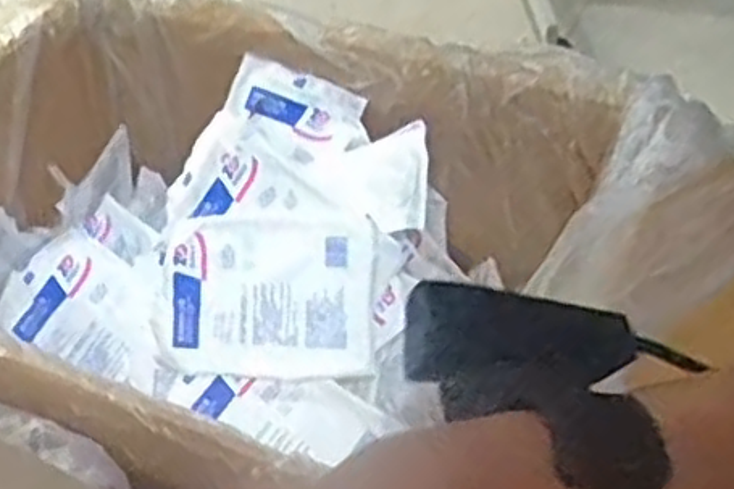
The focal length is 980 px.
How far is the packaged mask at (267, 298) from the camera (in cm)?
77.8
